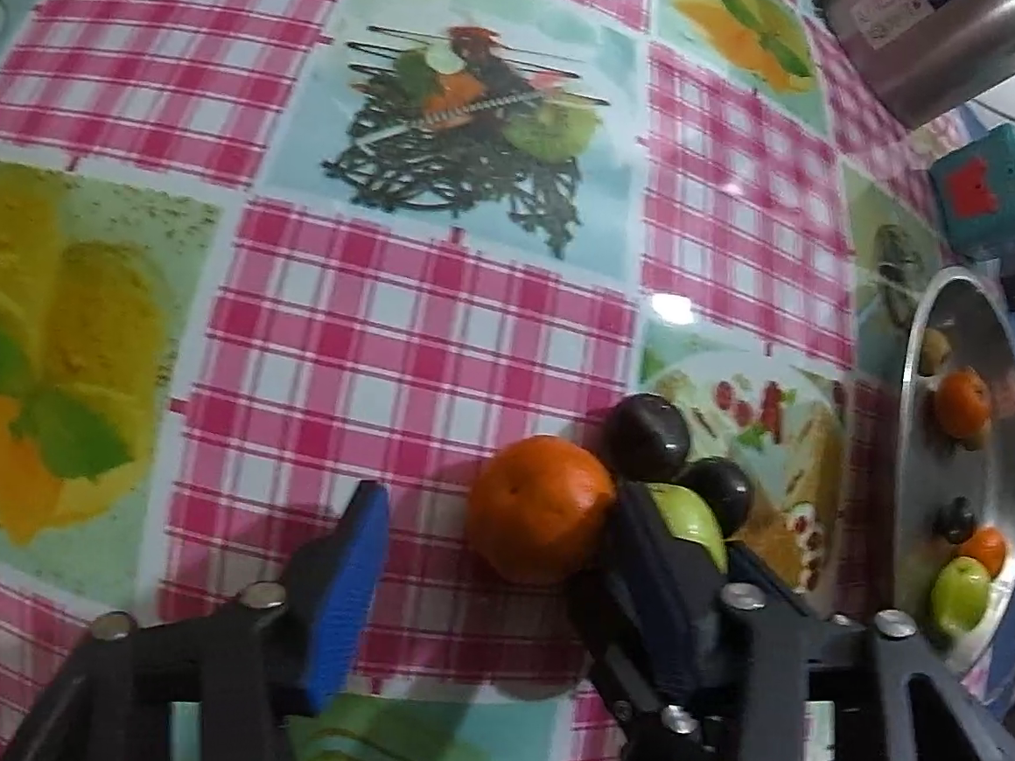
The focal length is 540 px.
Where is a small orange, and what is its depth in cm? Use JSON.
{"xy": [538, 502], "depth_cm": 11.2}
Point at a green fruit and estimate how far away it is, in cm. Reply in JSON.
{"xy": [684, 510], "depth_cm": 12.3}
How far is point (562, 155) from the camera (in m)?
0.167
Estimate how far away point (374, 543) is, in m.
0.100
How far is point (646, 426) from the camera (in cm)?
13.9
